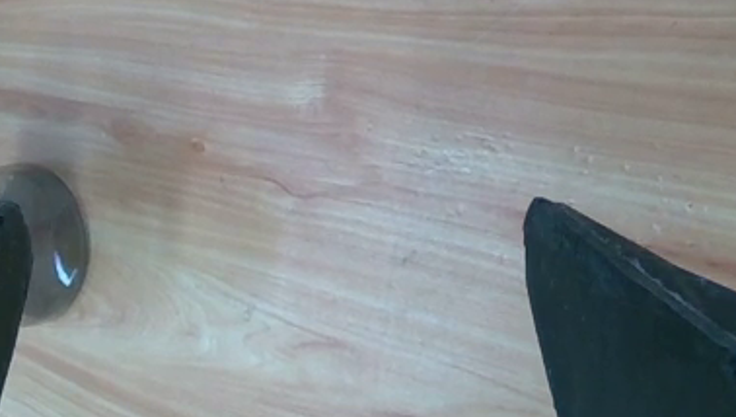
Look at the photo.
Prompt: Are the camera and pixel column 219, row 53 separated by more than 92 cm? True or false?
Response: False.

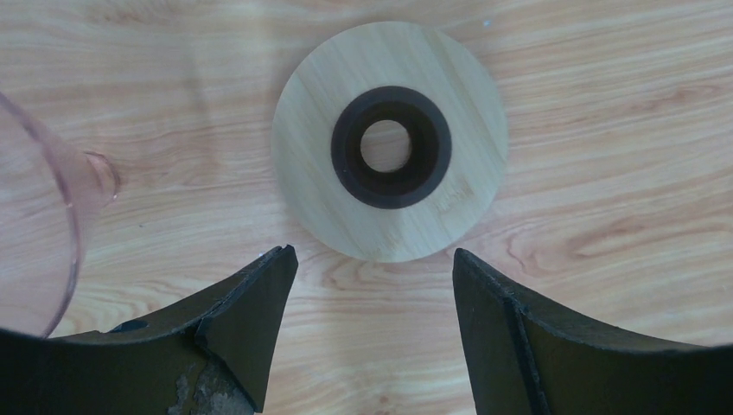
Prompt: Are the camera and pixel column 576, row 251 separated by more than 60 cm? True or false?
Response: False.

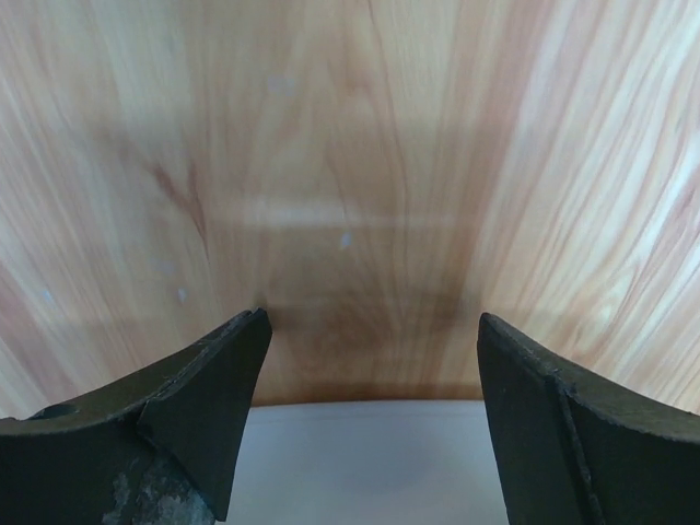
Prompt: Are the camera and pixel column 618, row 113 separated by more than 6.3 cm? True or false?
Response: True.

